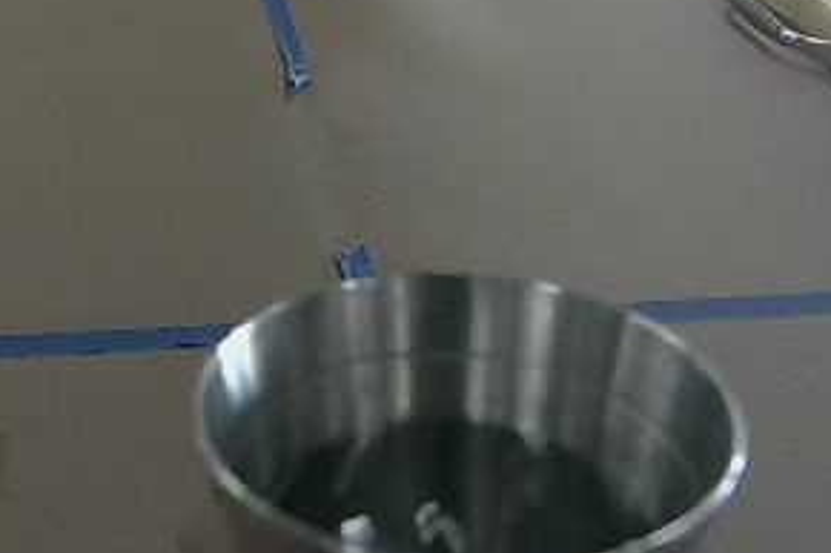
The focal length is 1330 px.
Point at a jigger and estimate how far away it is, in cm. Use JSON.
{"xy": [471, 468], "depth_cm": 22.2}
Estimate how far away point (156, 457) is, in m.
0.292
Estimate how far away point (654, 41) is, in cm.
54.2
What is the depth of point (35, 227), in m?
0.383
